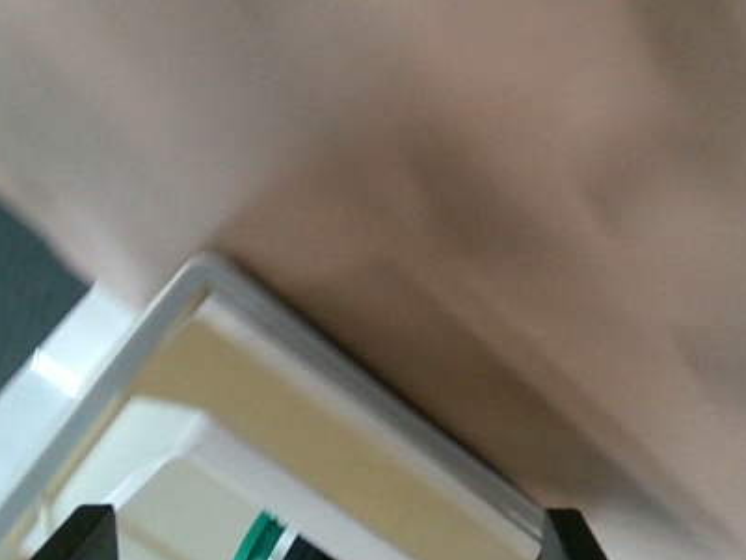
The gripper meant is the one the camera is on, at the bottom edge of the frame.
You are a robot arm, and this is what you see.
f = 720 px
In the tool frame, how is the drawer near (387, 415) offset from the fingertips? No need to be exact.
You'd move 2 cm right, 4 cm down and 23 cm forward.
